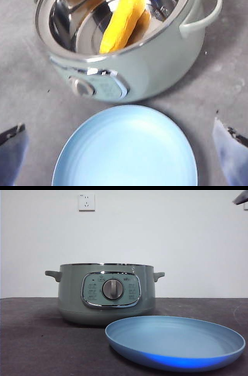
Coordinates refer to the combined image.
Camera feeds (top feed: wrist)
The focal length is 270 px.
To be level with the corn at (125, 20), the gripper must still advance 304 millimeters.
